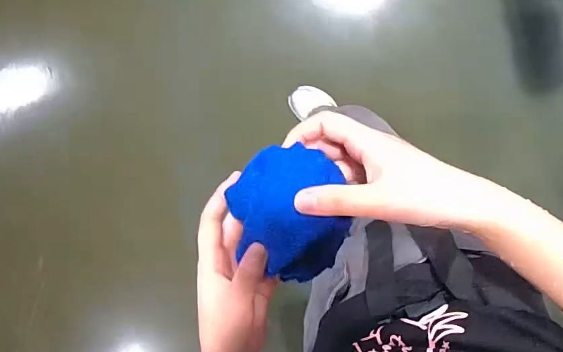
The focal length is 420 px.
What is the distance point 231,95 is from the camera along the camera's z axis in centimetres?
120.6

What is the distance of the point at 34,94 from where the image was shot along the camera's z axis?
1271mm

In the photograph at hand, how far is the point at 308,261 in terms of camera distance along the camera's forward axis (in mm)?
272

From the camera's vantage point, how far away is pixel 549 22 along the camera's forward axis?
3.346 feet

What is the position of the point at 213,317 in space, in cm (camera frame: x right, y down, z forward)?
(-5.3, 10.1, 29.0)

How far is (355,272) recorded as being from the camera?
0.460 meters

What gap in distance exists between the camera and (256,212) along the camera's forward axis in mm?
267

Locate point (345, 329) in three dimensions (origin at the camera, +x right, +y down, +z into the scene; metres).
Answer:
(0.057, 0.144, 0.365)

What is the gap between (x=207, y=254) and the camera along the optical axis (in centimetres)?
29.9

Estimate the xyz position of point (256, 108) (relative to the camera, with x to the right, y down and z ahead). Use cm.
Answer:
(-7.8, -19.7, 120.2)

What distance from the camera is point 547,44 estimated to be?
1.056 m

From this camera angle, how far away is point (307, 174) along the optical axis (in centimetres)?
26.0
